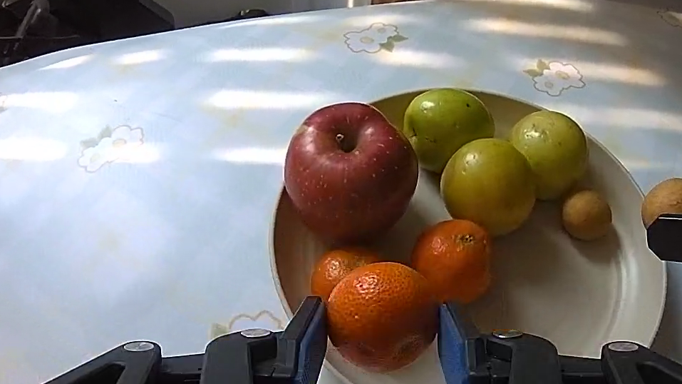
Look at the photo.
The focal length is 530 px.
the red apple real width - 57mm
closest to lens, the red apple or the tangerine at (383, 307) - The tangerine
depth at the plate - 252mm
